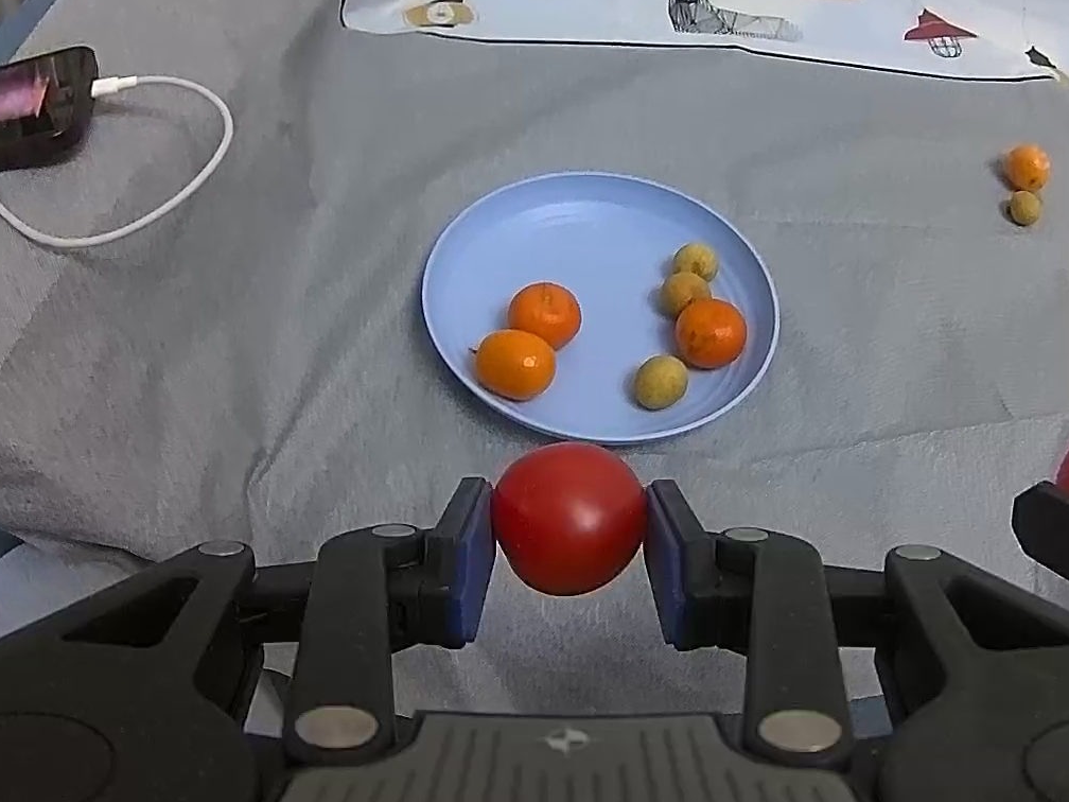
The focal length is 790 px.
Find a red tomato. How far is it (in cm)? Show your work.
Position in the image: (570, 517)
Opposite edges: (502, 549), (641, 485)
Size in the image = √((641 − 502)² + (549 − 485)²) = 153 px
Real size ≈ 2.8 cm
Depth = focal length × real size ÷ size in the image = 790 × 2.8 ÷ 153 = 14.5 cm
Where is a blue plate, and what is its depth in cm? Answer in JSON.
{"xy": [598, 214], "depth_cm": 49.4}
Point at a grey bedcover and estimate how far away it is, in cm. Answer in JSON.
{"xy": [174, 343], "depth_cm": 33.3}
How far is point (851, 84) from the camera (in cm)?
63.6
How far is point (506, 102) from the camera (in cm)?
57.8
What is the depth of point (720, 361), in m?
0.416
